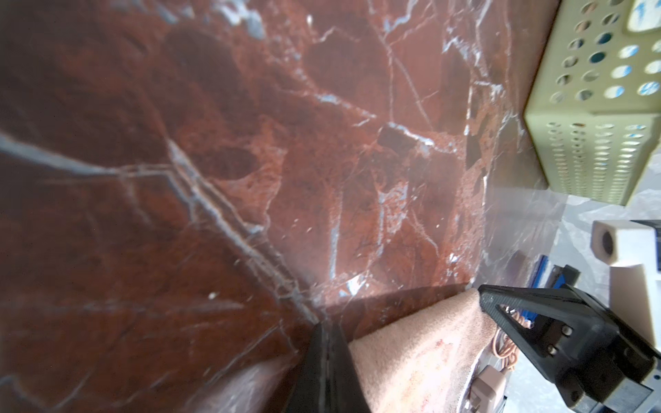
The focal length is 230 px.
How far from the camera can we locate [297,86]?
7.4 centimetres

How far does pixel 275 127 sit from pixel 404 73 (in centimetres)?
6.8

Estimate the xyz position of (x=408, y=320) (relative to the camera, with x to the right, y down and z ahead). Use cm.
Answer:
(5.2, 7.0, 15.1)

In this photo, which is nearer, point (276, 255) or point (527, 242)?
point (276, 255)

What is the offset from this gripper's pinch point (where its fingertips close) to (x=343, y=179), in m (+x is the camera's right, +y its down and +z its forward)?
(0.007, -0.061, 0.001)

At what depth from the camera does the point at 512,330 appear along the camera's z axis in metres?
0.22

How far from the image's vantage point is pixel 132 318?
59mm

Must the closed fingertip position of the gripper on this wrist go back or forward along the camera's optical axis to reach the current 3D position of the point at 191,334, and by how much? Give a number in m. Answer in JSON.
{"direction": "back", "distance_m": 0.025}

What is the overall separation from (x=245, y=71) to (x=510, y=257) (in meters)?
0.38

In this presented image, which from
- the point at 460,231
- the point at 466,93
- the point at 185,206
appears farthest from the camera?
the point at 460,231

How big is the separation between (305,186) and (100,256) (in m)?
0.06

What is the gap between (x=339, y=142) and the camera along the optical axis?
89mm

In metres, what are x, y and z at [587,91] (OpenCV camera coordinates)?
(0.214, -0.089, 0.191)

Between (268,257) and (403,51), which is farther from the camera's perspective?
(403,51)

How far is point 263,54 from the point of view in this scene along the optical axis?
2.59 inches

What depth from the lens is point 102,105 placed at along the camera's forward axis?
48mm

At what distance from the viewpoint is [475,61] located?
0.14 metres

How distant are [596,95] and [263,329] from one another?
287 mm

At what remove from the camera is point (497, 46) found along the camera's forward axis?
0.512ft

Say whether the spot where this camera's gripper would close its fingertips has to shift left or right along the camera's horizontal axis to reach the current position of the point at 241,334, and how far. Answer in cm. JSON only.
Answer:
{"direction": "left", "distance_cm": 3.0}

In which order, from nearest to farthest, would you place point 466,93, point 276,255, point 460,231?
point 276,255 < point 466,93 < point 460,231

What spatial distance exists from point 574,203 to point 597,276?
175 millimetres

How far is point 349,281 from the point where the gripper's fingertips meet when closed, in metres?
0.03

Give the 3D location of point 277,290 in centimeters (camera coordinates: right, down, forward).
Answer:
(-1.9, 2.9, 8.6)

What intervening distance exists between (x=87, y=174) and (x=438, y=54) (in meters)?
0.14

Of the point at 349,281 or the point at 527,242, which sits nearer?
the point at 349,281

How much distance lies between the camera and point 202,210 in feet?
0.21
